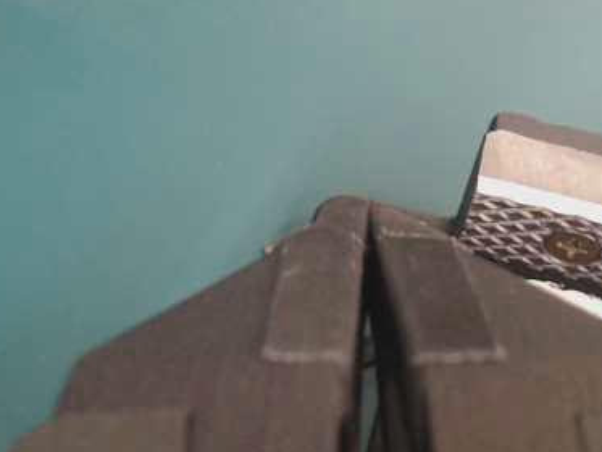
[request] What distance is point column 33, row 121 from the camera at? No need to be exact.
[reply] 10 inches.
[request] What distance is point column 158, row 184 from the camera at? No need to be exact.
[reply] 10 inches.
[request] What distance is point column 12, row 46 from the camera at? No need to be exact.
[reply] 11 inches.
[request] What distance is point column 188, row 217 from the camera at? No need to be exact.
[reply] 10 inches.
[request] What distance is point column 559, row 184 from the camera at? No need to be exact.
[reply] 8 inches.
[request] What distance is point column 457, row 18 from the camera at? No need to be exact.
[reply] 12 inches.
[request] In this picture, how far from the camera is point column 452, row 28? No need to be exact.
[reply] 12 inches.
